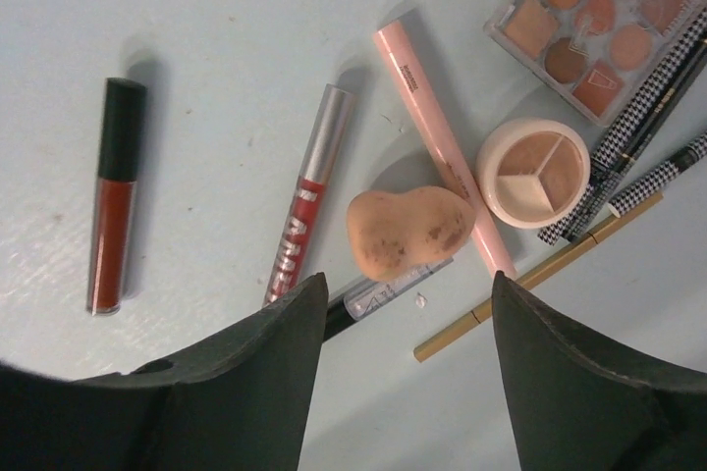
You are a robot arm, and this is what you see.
- Sliding the round compact seen at 534,161 toward the red gloss tube seen at 118,169? Push it left or right, as the camera sees it?
= left
- Which side of the red gloss tube seen at 118,169 would you tap to send it toward the middle of the picture, right or left?
= left
